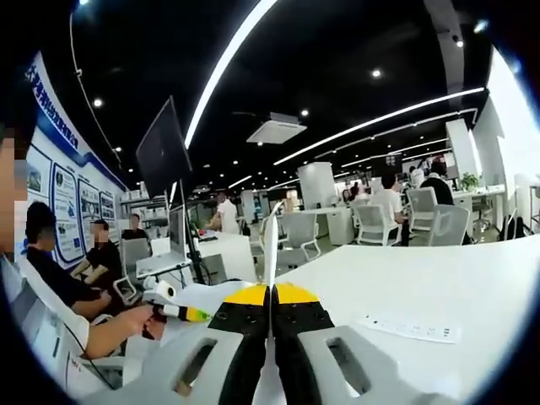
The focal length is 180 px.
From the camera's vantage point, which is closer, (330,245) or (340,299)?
(340,299)

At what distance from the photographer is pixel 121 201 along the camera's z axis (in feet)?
11.81

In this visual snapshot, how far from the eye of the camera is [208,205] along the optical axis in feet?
14.94

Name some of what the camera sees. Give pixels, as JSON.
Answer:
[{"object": "tabletop", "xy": [439, 278]}]

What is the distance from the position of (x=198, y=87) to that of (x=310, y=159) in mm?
4341

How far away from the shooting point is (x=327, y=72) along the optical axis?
2057 mm

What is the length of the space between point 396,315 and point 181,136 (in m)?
0.92

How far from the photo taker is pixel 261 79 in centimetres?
219.9

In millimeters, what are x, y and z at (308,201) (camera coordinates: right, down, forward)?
(1162, -111, 5356)

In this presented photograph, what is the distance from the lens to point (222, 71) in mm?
1477

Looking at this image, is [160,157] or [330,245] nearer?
[160,157]

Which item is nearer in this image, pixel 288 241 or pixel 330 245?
pixel 288 241

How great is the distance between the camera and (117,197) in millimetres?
3433

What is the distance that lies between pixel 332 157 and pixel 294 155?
1.51 m

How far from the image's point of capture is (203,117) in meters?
2.92

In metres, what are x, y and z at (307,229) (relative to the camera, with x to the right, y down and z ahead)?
(0.509, 0.332, 2.384)

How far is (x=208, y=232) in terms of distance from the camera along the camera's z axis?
2994mm

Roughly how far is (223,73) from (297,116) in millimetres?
2243
